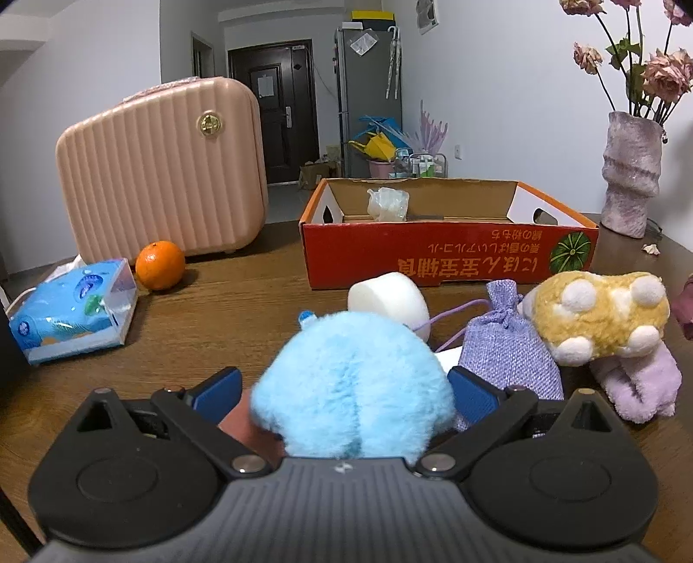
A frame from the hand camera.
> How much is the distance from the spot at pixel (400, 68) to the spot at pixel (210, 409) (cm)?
308 cm
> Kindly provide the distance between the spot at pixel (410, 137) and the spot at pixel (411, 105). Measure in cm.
28 cm
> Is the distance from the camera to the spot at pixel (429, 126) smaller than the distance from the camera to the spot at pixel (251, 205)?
no
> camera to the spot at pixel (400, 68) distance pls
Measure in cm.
237 cm
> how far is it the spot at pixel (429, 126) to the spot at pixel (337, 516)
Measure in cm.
240 cm
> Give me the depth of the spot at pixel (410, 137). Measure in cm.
247 cm
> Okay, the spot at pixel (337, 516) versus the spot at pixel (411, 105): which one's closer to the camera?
the spot at pixel (337, 516)
